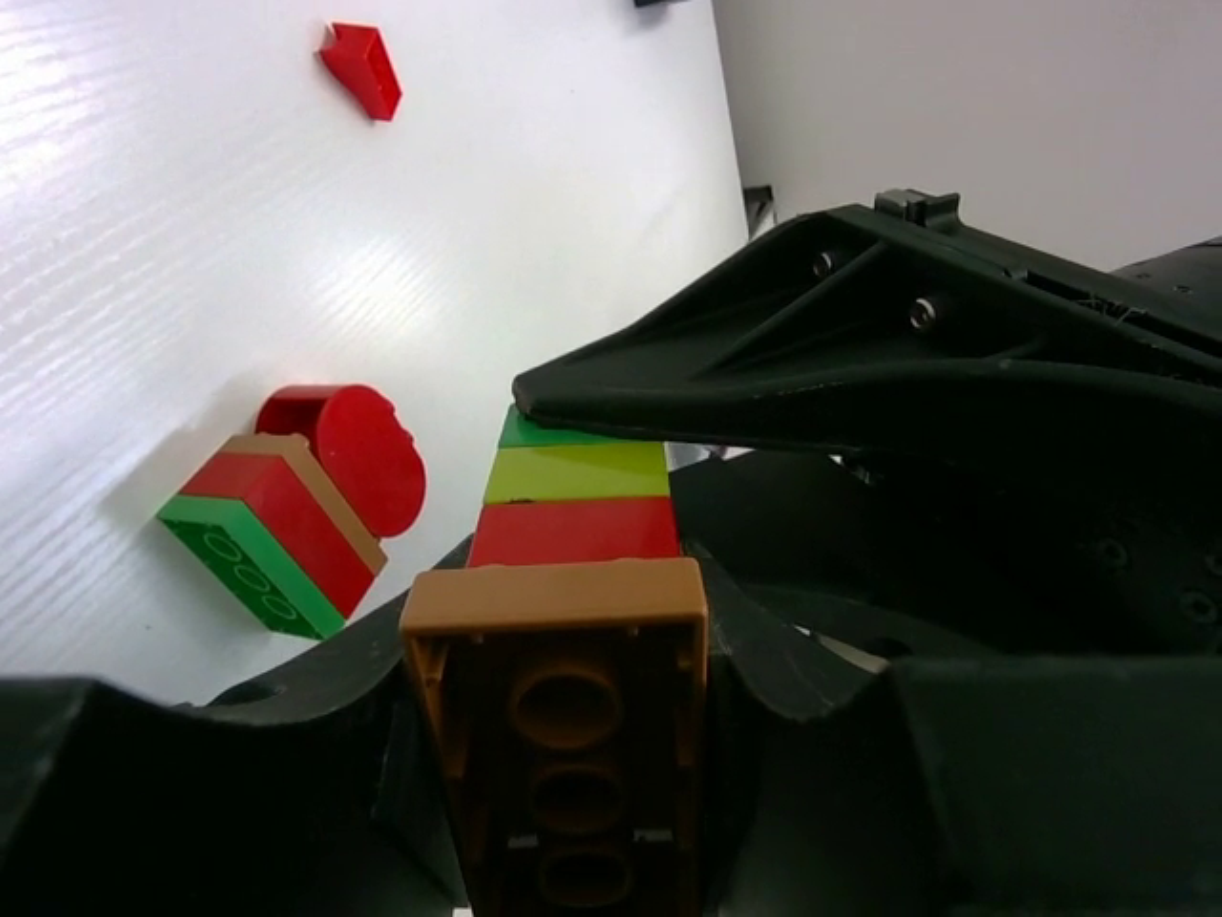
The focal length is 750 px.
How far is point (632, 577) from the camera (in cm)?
8.6
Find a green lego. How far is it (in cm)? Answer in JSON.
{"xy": [520, 434], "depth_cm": 14.7}
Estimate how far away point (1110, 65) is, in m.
0.661
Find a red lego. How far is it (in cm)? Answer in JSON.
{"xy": [354, 56], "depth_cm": 28.0}
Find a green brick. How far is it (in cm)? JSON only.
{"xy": [625, 469], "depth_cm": 13.2}
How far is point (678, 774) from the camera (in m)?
0.090
